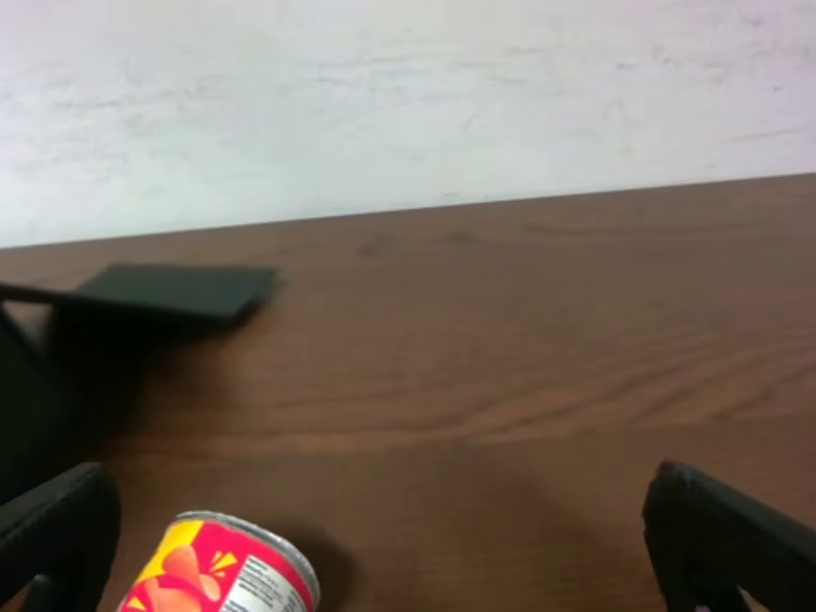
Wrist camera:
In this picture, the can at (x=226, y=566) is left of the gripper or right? Left, I think.
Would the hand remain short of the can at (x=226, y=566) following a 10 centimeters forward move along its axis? no
